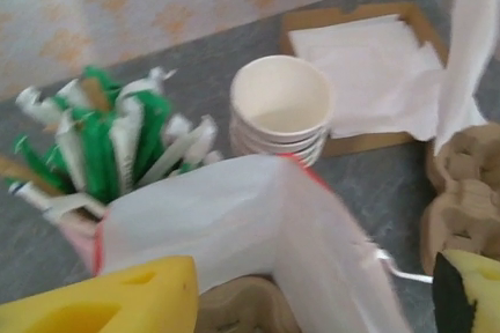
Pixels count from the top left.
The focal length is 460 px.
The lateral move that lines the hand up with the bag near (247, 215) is 4.1 centimeters to the left.
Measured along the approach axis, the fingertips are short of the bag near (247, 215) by 15.5 centimeters.
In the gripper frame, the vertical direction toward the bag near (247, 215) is down.
